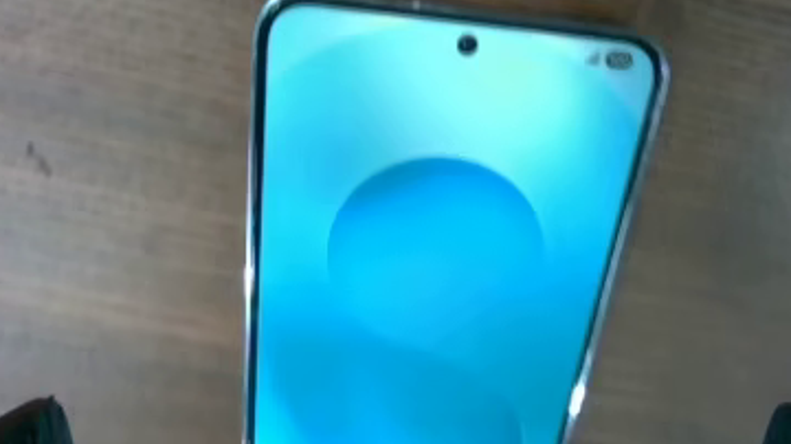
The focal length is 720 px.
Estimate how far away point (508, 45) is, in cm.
12.2
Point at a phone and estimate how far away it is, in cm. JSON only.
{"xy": [453, 132], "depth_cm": 12.8}
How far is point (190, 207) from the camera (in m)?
0.138
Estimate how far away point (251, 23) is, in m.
0.124
